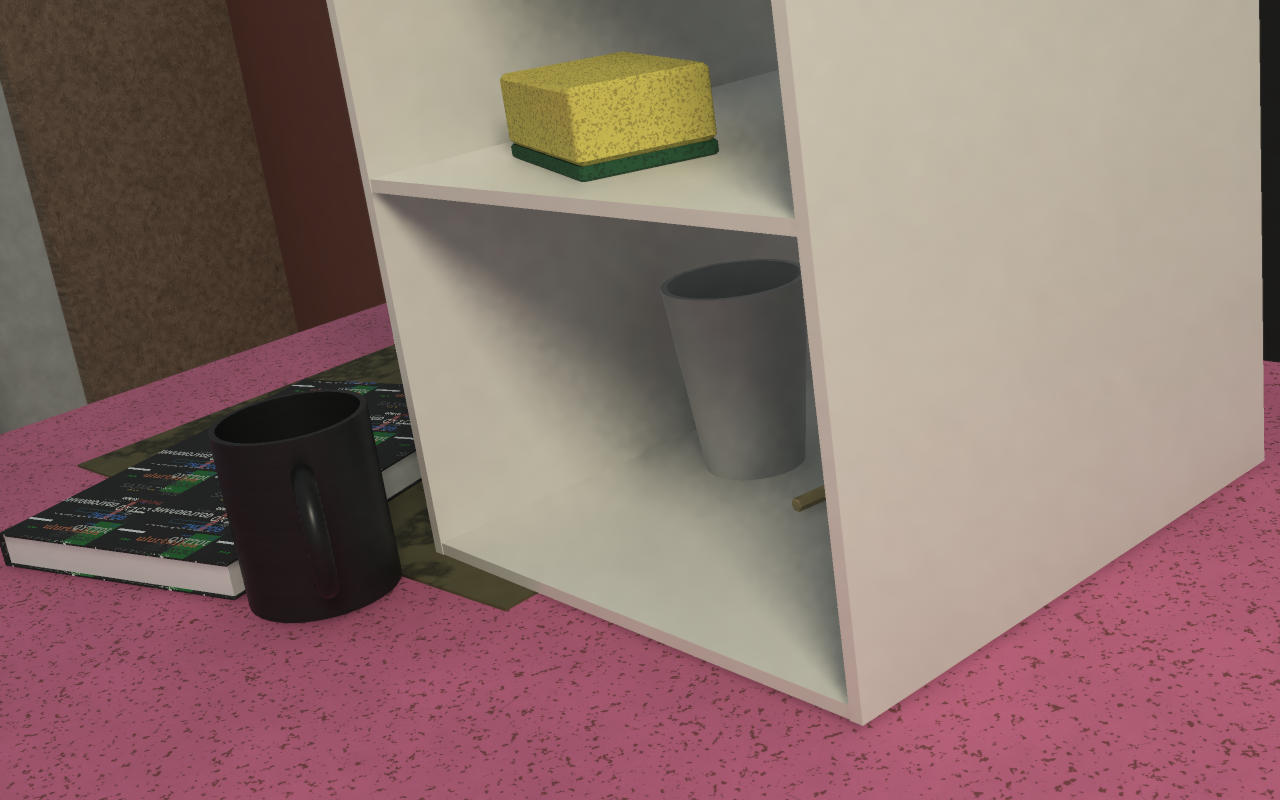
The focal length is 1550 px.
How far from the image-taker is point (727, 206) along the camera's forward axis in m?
0.519

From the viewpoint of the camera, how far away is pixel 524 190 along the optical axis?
0.599m

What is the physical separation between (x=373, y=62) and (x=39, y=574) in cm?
32.3

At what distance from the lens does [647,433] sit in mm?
808

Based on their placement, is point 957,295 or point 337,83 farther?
point 337,83

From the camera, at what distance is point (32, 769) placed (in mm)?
597

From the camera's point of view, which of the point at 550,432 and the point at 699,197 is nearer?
the point at 699,197

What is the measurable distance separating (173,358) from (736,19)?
6.766 feet

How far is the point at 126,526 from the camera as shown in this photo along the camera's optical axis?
777 mm

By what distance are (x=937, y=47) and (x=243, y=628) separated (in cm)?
39.5

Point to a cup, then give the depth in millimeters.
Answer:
(743, 363), 726 millimeters

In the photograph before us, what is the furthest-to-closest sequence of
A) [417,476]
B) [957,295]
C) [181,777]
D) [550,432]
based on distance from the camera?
1. [417,476]
2. [550,432]
3. [181,777]
4. [957,295]

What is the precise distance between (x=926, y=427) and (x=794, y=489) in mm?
201

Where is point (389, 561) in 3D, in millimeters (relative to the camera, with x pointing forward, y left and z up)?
(702, 114, -73)

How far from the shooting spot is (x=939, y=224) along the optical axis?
1.723 ft

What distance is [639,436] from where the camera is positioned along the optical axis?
0.805m

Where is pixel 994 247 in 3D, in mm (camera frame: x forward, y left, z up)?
(547, -125, 54)

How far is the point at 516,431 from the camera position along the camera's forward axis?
751 millimetres
